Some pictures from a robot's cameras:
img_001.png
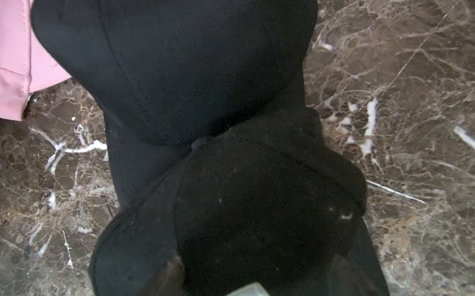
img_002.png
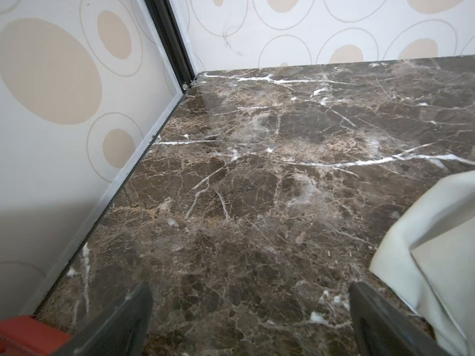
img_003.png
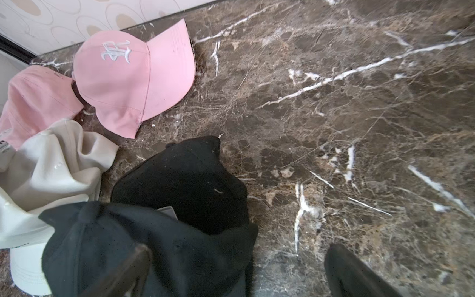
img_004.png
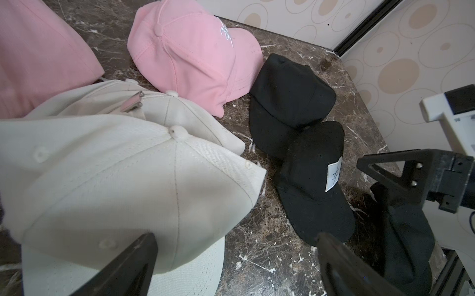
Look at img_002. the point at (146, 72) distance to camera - 379 mm
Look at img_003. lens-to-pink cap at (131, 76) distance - 302 mm
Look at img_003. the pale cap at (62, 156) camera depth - 272 mm
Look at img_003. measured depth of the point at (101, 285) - 66 mm
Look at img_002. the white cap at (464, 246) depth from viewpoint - 116 mm
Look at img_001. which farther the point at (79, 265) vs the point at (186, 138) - the point at (79, 265)
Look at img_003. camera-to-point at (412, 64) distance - 216 mm
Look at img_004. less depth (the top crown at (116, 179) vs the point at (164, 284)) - the top crown at (116, 179)
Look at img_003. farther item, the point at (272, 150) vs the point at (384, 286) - the point at (272, 150)
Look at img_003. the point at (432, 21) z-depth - 222 mm
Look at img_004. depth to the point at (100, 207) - 87 mm
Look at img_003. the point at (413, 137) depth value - 196 mm
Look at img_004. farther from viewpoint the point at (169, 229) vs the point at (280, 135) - the point at (280, 135)
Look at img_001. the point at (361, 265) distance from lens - 137 mm
